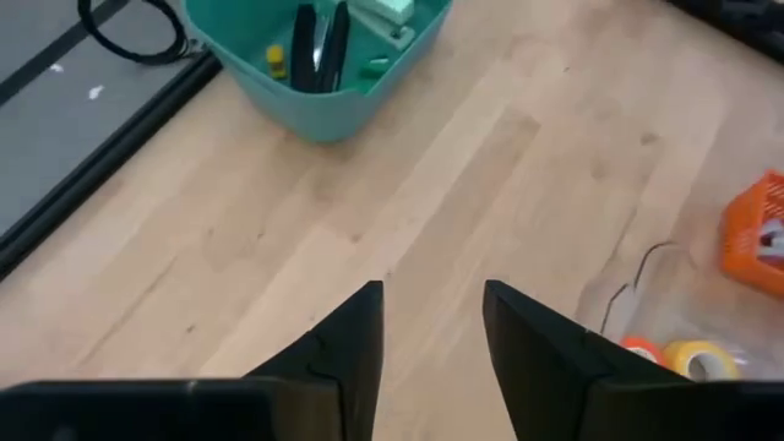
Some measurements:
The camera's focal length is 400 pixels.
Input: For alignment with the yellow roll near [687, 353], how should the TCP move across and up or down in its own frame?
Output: 273 mm to the right, 192 mm down
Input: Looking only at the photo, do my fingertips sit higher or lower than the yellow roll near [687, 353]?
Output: higher
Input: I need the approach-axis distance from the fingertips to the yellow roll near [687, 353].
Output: 220 mm
